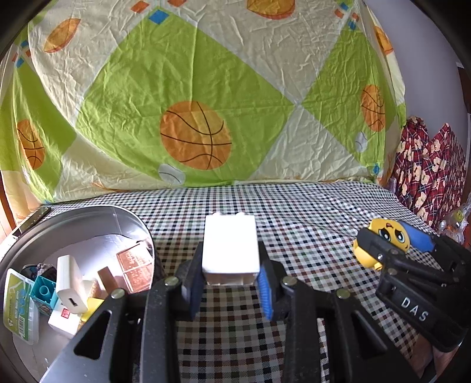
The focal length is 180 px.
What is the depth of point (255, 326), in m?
0.14
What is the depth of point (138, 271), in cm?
17.2
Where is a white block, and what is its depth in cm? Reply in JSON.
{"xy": [231, 259], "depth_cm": 9.5}
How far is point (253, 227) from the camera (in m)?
0.11
